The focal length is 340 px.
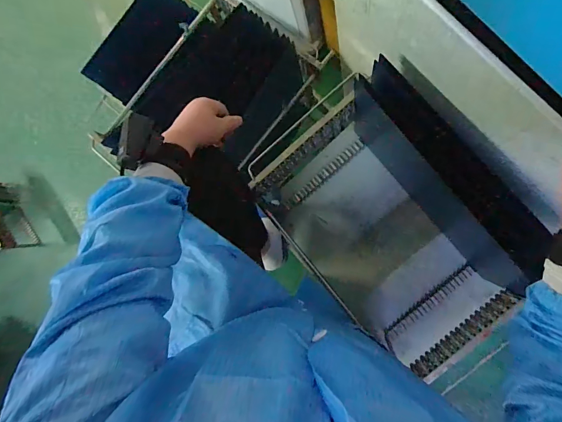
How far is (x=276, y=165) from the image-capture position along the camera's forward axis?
766 millimetres

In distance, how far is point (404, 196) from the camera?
0.931 meters

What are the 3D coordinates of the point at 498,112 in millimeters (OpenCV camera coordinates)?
(338, -152, 503)

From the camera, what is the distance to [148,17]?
1317mm

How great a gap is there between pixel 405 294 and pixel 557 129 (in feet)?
1.958

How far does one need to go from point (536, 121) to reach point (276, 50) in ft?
2.189

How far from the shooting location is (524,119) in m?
0.464

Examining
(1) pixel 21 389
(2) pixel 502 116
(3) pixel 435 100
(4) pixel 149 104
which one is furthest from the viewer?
(4) pixel 149 104

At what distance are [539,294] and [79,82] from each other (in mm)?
2288

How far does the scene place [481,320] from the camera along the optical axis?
68.0 centimetres

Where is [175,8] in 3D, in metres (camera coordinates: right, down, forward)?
(-0.393, -0.764, 1.332)

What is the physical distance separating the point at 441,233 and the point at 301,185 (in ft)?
1.343

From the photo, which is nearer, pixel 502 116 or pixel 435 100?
pixel 502 116

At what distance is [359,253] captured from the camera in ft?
3.133

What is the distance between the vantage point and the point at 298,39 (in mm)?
1373

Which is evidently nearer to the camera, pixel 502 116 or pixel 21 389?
pixel 21 389

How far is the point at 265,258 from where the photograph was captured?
880mm

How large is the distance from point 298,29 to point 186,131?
1.036 m

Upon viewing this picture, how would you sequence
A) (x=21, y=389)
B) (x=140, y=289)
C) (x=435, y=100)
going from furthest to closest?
1. (x=435, y=100)
2. (x=140, y=289)
3. (x=21, y=389)

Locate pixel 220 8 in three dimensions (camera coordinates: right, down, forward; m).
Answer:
(-0.173, -0.595, 1.026)

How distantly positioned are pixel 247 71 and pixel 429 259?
725mm

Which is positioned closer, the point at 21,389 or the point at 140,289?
the point at 21,389

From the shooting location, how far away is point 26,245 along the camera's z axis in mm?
1854
